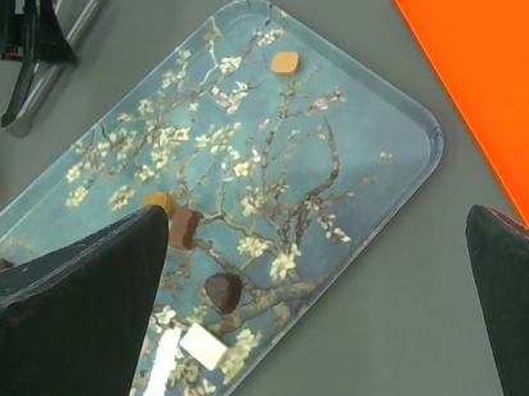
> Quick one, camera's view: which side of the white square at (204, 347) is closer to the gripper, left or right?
Right
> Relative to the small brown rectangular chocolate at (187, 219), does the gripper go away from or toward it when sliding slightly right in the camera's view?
Away from
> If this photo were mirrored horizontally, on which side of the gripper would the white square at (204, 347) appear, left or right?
Right
